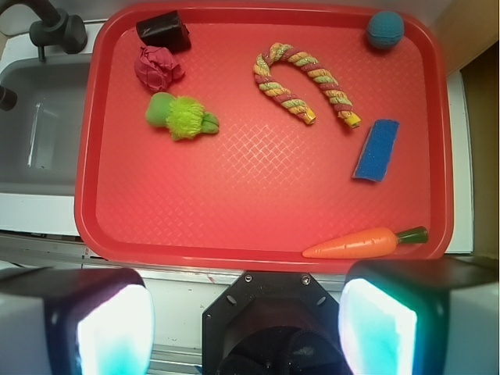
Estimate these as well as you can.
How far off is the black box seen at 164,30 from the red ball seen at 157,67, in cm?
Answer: 4.0 centimetres
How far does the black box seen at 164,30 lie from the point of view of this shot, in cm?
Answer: 26.7 centimetres
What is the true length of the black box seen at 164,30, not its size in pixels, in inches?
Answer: 1.9 inches
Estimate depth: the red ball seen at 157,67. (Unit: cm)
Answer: 27.1 centimetres
